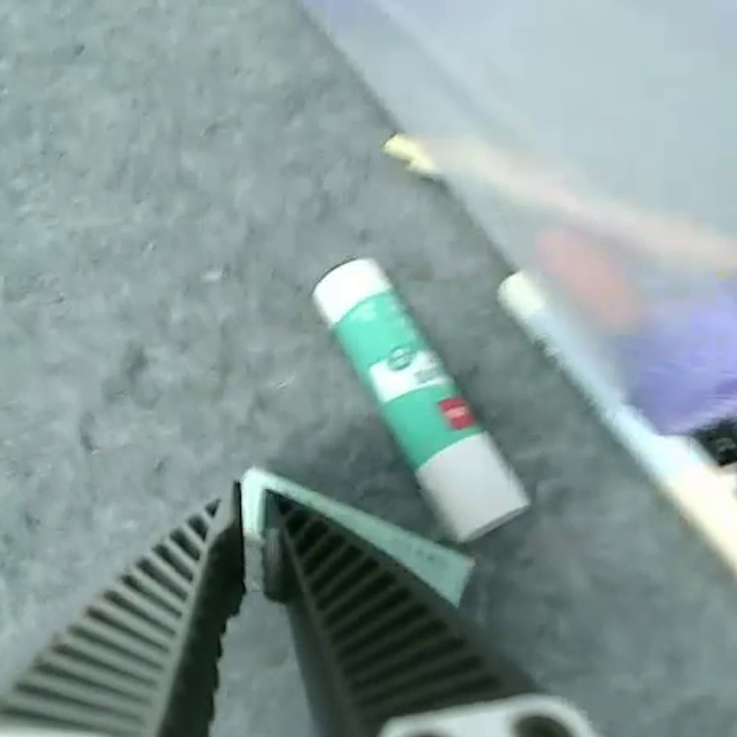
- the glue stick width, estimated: 0.8 inches
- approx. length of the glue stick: 3.2 inches
